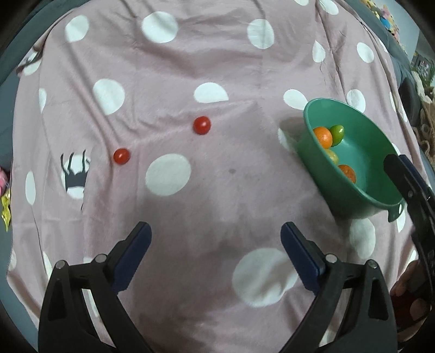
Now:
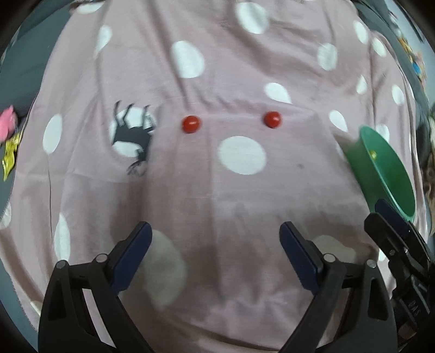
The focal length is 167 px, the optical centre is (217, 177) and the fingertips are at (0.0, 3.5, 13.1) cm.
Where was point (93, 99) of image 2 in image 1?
[48, 155]
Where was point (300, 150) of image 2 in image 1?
[232, 152]
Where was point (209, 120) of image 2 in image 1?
[139, 146]
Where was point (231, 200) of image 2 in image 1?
[154, 224]
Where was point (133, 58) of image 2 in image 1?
[66, 111]
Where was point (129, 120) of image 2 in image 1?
[72, 168]
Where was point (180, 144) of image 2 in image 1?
[114, 178]
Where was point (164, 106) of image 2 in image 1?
[95, 147]
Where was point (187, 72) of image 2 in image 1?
[109, 109]
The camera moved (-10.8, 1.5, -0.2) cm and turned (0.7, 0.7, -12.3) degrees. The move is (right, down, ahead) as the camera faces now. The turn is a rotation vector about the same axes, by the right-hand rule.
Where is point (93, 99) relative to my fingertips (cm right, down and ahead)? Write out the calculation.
In image 1: (48, 155)
Lens distortion: too large to triangulate
Estimated depth ≈ 17.9 cm
Right of the camera ≈ -18.9 cm
Down from the camera ≈ -11.9 cm
Offset = (right, down, depth) - fingertips = (-18.9, -11.9, 17.9) - (0.0, 3.5, 13.1) = (-18.9, -15.4, 4.8) cm
Would closing now pinch that exact spot? no
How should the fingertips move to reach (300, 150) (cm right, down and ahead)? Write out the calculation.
In image 1: (232, 152)
Lens distortion: too large to triangulate
Estimated depth ≈ 24.7 cm
Right of the camera ≈ 13.5 cm
Down from the camera ≈ -4.4 cm
Offset = (right, down, depth) - fingertips = (13.5, -4.4, 24.7) - (0.0, 3.5, 13.1) = (13.5, -7.9, 11.6) cm
Would closing now pinch that exact spot? no
